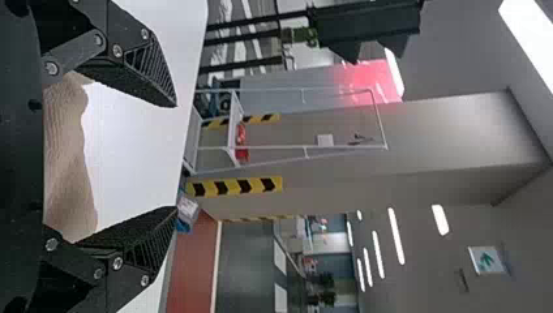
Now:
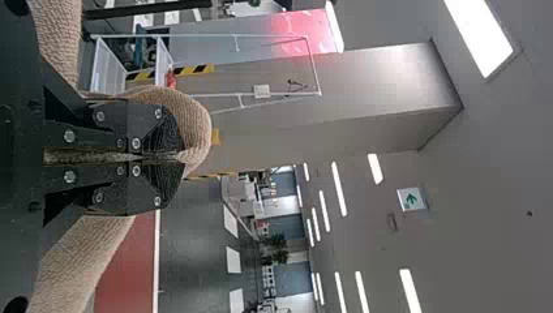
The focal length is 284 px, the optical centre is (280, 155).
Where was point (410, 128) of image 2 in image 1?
[485, 183]
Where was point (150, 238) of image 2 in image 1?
[209, 275]
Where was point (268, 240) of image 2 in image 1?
[315, 278]
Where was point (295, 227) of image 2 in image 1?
[344, 267]
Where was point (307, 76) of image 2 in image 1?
[371, 128]
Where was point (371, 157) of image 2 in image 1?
[435, 207]
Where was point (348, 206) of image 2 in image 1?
[407, 254]
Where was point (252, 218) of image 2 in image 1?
[300, 254]
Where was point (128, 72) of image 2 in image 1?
[203, 119]
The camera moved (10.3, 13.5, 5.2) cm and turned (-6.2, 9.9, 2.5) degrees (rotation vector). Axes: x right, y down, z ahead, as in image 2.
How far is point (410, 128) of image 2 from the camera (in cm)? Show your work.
Match in image 1: (485, 183)
Lens distortion: small
With the camera's turn undone = (485, 183) rotated by (6.2, -9.9, -2.5) degrees = (418, 144)
Disparity in y = 144 − 128 = 16 px
Pixels from centre = 144 − 155 = -11 px
Depth = (focal length × move down − pixels from centre × move ahead) ÷ disparity = (284 × 13.5 − (-11) × 5.2) ÷ 16 = (3834 − (-57.2)) ÷ 16 = 3891.2 ÷ 16 = 243.2 cm
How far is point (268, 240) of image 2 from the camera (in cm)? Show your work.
Match in image 1: (315, 278)
Lens distortion: small
With the camera's turn undone = (315, 278) rotated by (6.2, -9.9, -2.5) degrees = (270, 242)
Disparity in x = 270 − 268 = 2 px, too small to triangulate
Estimated depth ≈ 1440.3 cm
